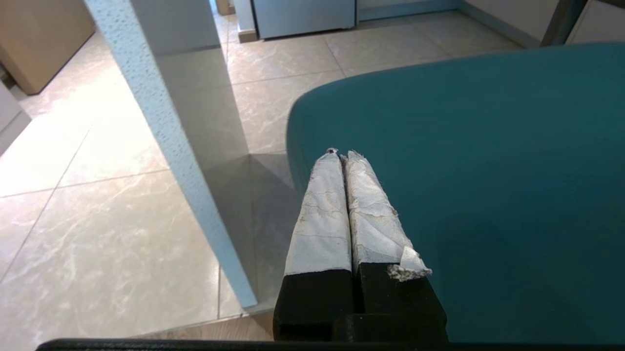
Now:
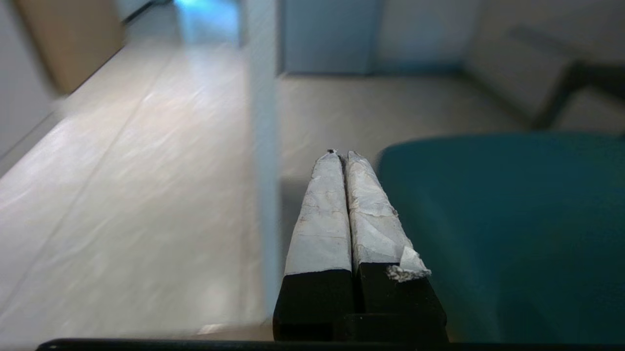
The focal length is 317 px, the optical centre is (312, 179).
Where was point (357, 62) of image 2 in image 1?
[338, 14]
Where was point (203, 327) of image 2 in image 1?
[180, 326]
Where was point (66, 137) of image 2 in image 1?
[35, 139]
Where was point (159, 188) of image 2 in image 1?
[131, 182]
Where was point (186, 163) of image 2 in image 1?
[159, 151]
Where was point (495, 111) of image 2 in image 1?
[497, 48]
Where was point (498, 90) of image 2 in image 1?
[499, 23]
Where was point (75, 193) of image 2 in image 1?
[46, 197]
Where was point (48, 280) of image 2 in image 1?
[19, 292]
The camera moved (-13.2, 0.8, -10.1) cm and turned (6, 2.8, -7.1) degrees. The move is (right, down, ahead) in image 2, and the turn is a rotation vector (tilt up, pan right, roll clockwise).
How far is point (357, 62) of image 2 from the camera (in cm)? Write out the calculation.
Match in image 1: (338, 14)
Lens distortion: small
Corrected for the turn = (338, 14) rotated by (-6, -2.8, 7.1) degrees = (339, 58)
Shift in x = 339 − 357 = -18 px
Pixels from centre = 339 − 312 = 27 px
Depth = (focal length × move right − pixels from centre × move ahead) / shift = (317 × (-13.2) − 27 × (-10.1)) / (-18) = (-4184.4 − (-272.7)) / (-18) = -3911.7 / (-18) = 217.3 cm
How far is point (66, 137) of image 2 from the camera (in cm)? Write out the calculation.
Match in image 1: (35, 139)
Lens distortion: small
Corrected for the turn = (35, 139) rotated by (-6, -2.8, 7.1) degrees = (16, 135)
Shift in x = 16 − 66 = -50 px
Pixels from centre = 16 − 312 = -296 px
Depth = (focal length × move right − pixels from centre × move ahead) / shift = (317 × (-13.2) − (-296) × (-10.1)) / (-50) = (-4184.4 − 2989.6) / (-50) = -7174 / (-50) = 143.5 cm
